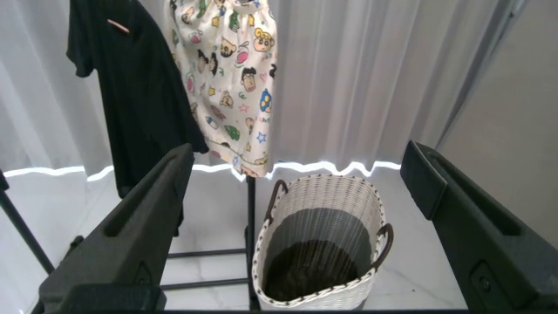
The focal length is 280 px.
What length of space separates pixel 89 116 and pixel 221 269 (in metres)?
1.040

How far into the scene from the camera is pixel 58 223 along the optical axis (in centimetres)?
126.1

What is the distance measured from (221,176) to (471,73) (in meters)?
1.423

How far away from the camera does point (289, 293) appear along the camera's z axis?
1.034m

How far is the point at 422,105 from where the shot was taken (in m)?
1.654

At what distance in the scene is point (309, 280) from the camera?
107.2 centimetres

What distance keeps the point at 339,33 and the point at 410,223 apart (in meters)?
1.003

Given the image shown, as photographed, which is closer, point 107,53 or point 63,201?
point 107,53

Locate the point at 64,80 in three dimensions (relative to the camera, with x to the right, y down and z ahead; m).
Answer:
(-1.003, -0.355, 1.297)

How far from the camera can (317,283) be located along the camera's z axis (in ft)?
3.488

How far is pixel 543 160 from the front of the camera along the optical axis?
3.348 ft

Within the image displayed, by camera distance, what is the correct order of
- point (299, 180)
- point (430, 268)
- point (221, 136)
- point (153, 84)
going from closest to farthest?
point (153, 84) < point (221, 136) < point (299, 180) < point (430, 268)

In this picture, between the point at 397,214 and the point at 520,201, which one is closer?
the point at 520,201

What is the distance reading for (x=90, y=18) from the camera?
0.629m

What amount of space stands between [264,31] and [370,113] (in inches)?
46.91

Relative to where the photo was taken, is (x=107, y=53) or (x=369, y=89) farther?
(x=369, y=89)

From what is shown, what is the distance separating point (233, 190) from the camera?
1525 millimetres

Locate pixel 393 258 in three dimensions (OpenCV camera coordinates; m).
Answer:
(0.501, 0.443, 1.214)

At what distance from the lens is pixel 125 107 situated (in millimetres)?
689

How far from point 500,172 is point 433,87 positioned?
636mm

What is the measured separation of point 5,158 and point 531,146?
246.1 cm

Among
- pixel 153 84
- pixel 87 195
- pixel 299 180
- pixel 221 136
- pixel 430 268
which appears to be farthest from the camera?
pixel 87 195

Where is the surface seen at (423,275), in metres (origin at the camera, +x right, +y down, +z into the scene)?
(0.602, 0.493, 1.157)
